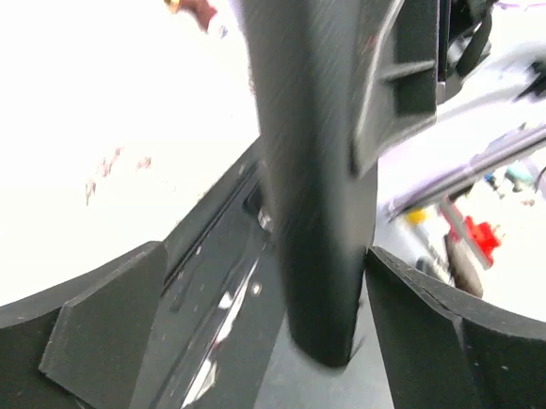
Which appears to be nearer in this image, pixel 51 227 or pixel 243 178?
pixel 51 227

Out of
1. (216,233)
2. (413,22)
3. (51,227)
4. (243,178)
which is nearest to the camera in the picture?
(413,22)

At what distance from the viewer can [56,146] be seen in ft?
0.966

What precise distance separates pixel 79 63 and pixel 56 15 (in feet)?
0.183

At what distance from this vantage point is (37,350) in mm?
72

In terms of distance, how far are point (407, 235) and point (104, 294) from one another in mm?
807

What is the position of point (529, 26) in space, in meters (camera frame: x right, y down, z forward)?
(0.222, -0.154, 0.315)

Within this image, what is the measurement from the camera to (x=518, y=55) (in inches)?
14.09

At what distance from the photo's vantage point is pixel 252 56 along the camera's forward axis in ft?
0.261

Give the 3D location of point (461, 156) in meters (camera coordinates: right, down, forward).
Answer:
(0.369, -0.094, 0.713)

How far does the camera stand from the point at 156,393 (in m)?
0.261

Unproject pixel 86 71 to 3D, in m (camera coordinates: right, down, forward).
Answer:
(-0.178, -0.126, 0.352)

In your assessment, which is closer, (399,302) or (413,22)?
(399,302)

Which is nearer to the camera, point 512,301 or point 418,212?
point 418,212

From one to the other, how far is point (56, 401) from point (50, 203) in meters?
0.227

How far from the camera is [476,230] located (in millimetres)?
1316

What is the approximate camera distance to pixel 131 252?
0.423ft

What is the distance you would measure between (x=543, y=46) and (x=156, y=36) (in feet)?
1.399

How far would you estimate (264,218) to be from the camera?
17.81 inches

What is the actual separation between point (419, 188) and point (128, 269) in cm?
73.6

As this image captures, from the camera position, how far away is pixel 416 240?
86.1 centimetres

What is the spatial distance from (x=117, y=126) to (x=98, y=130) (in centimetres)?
2.3

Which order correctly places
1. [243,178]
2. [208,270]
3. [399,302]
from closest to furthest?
[399,302] → [208,270] → [243,178]
